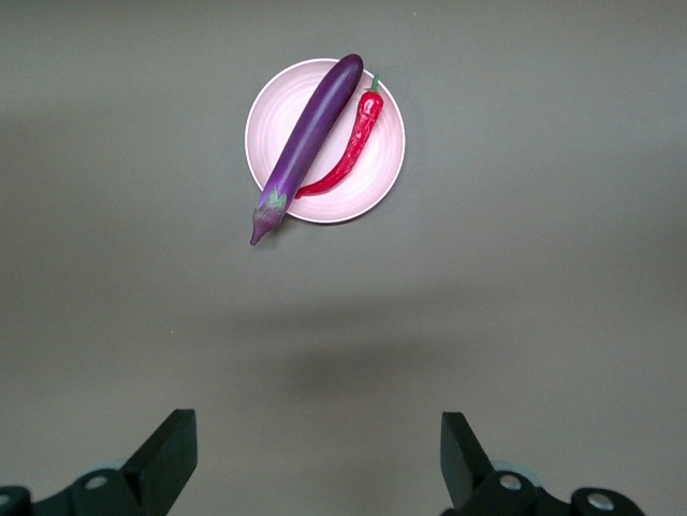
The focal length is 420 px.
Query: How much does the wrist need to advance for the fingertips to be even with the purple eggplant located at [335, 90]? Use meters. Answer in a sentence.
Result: The forward distance from the fingertips along the gripper's pointing direction to the purple eggplant located at [335, 90] is 0.332 meters.
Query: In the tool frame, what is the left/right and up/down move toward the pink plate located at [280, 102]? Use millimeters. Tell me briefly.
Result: Move 73 millimeters to the left and 230 millimeters up.
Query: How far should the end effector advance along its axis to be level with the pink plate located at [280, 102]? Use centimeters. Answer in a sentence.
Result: The gripper's remaining advance to be level with the pink plate located at [280, 102] is 37.5 centimeters.
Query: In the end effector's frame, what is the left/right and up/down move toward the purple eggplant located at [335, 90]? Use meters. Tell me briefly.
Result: It's 0.003 meters to the left and 0.230 meters up.
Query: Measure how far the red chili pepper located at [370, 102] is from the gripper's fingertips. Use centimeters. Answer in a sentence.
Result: Right now, the red chili pepper located at [370, 102] is 41.6 centimeters from the gripper tips.
